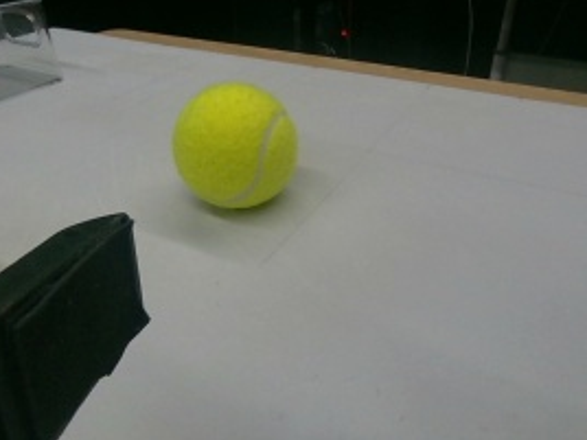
Does the tennis ball @ 235,136 fit in 90 mm of space side to side?
Yes

depth of the tennis ball @ 235,136
A rough figure will do.
Around 223 mm

